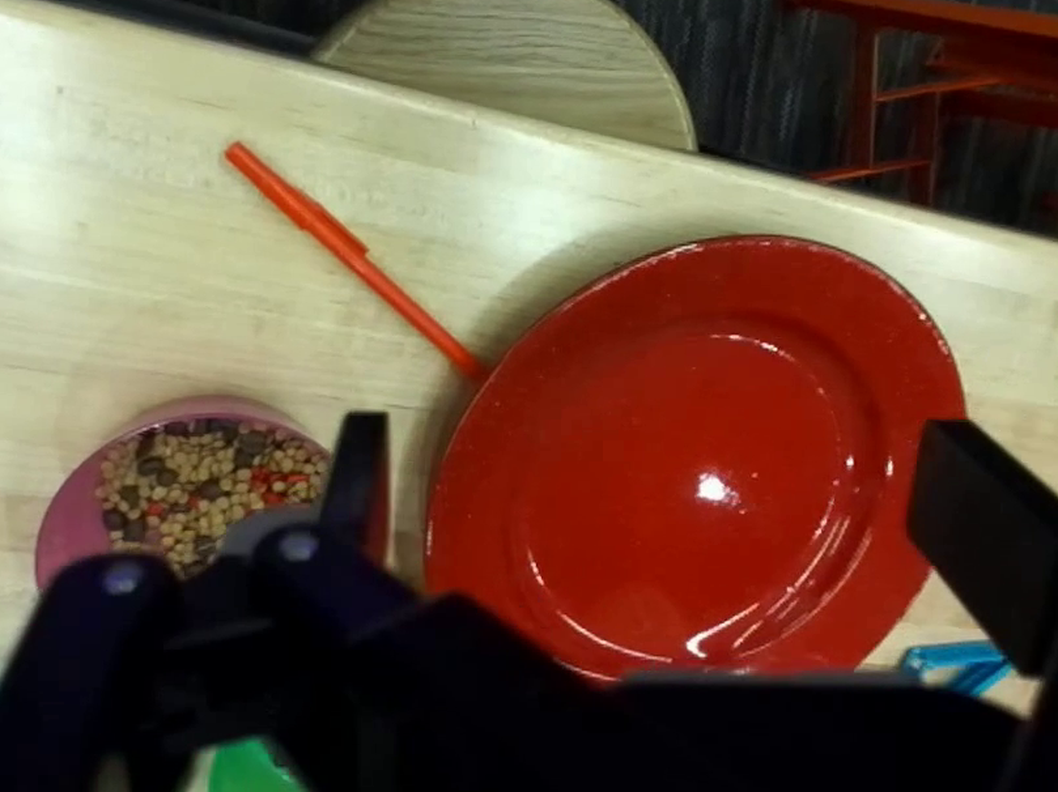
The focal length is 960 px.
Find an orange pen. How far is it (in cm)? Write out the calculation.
Location: (305, 213)
Edge pixels: (231, 145), (485, 373)
Span in the image = √((485 - 231)² + (373 - 145)²) = 341 px
Real span ≈ 13.4 cm
Distance = focal length · real span / span in the image = 960 · 13.4 / 341 = 37.7 cm
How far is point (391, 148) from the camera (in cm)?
36.2
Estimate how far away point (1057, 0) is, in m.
1.468
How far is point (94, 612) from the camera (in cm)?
9.9
